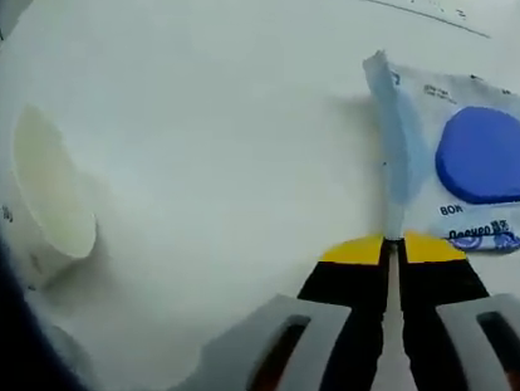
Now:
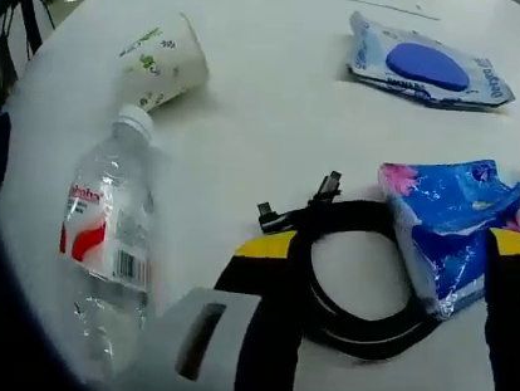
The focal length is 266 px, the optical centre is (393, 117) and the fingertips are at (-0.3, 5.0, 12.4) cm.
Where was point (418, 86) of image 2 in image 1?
[500, 223]
